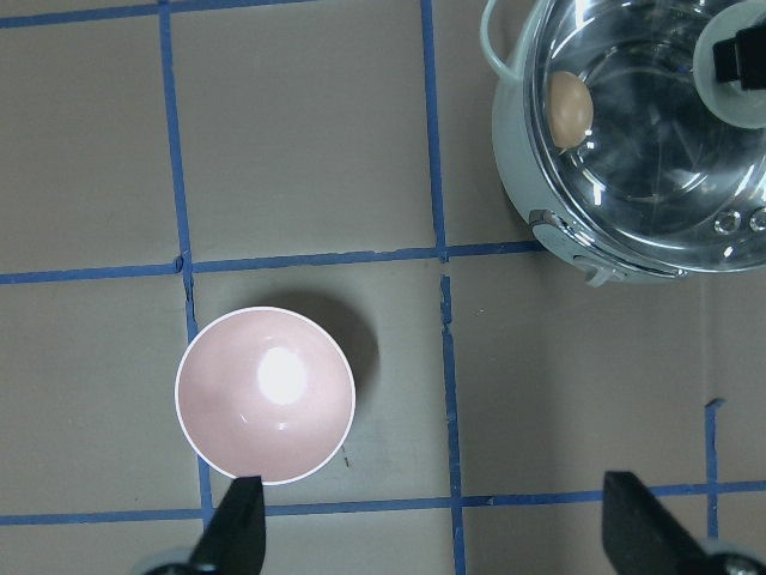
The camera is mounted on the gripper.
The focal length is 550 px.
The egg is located 35.8 centimeters from the end effector's fingertips.
